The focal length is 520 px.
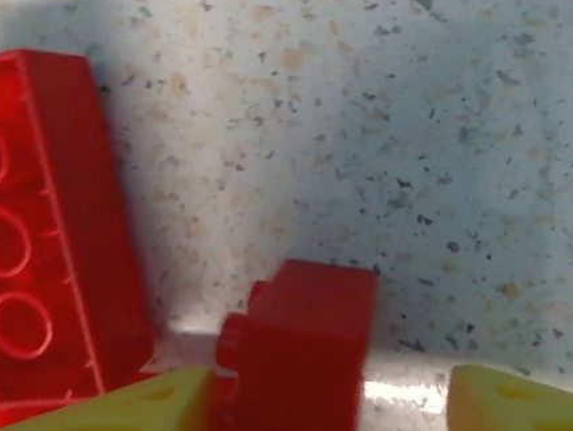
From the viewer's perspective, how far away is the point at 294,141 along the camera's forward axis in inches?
4.08

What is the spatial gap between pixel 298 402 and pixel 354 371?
0.033 ft

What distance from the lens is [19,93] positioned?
0.092 m

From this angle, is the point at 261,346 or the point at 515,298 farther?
the point at 515,298

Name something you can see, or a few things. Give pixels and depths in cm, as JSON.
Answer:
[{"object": "red lego", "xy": [297, 339], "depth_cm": 7.8}]

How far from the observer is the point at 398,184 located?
0.101 m

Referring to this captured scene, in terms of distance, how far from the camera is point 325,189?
0.342ft

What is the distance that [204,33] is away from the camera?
103 mm

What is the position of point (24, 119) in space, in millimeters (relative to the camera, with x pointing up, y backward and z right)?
(17, -93, -46)

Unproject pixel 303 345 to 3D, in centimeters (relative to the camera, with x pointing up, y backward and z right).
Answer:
(-1.9, -7.8, 0.3)

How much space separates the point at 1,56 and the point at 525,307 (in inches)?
4.13

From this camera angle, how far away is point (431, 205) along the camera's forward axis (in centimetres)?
10.0

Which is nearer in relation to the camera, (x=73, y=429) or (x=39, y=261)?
(x=73, y=429)

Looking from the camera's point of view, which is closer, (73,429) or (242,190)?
(73,429)

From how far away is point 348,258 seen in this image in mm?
106

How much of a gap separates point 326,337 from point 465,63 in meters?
0.056

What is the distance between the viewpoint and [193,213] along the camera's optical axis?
11.2cm
